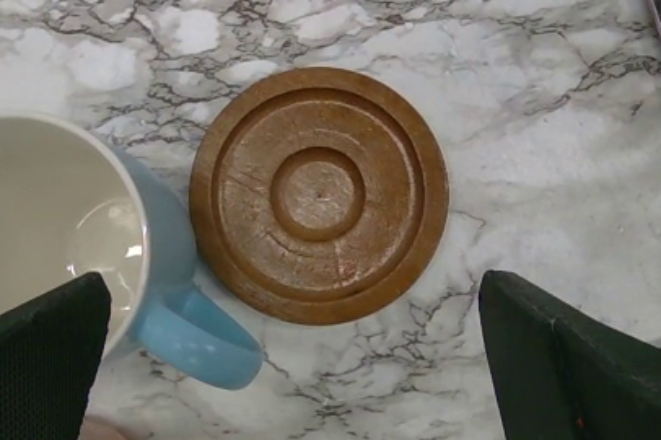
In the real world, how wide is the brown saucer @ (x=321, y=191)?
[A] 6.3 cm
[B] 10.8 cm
[B] 10.8 cm
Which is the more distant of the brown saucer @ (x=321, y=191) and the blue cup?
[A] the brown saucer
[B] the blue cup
[A] the brown saucer
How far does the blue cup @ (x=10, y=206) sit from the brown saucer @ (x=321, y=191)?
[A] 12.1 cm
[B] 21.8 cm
[A] 12.1 cm
